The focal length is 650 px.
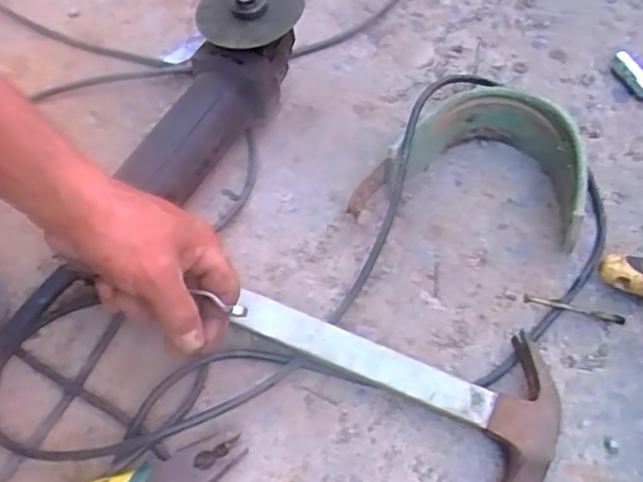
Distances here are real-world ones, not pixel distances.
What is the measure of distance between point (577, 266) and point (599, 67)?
0.759 ft

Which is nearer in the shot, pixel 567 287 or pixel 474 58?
pixel 567 287

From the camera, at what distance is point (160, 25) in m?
0.67

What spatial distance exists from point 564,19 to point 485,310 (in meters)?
0.35

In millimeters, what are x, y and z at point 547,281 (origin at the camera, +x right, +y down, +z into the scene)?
(186, 33, 539)

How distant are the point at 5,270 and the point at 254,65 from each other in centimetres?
25.9

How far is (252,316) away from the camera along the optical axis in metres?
0.48

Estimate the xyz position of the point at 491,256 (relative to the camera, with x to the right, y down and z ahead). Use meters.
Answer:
(0.142, 0.013, 0.548)

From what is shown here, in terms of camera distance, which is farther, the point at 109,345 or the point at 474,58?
the point at 474,58

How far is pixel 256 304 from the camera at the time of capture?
1.602 ft

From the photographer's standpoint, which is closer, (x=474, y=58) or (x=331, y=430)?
(x=331, y=430)

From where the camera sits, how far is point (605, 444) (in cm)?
47.3

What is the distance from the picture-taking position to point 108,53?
0.64 metres

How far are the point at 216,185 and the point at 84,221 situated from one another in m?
0.20

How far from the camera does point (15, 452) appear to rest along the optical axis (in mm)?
453

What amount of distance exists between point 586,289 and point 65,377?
416 millimetres

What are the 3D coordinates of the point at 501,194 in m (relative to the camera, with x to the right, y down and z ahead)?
(0.158, -0.041, 0.573)

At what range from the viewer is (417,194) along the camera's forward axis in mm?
576

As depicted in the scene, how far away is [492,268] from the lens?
21.34 inches

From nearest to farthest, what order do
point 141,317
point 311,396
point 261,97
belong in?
point 141,317 < point 311,396 < point 261,97

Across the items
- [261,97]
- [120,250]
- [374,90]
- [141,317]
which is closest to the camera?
[120,250]

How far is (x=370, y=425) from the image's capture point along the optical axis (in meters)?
0.48

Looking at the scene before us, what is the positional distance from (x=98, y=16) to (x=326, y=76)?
0.24 metres
